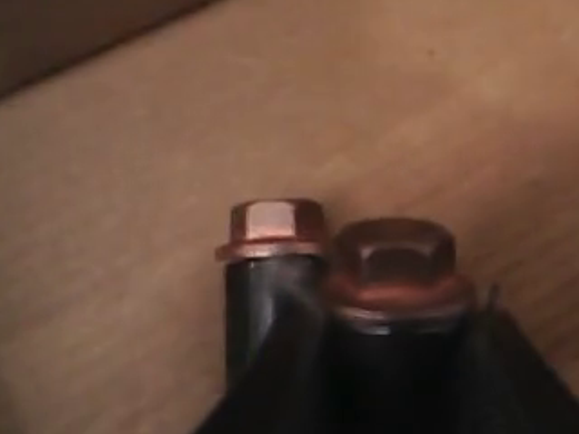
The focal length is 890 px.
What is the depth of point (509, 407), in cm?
8.8
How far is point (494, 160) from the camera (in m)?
0.17
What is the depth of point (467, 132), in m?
0.17
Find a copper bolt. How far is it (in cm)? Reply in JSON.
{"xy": [268, 226], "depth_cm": 14.3}
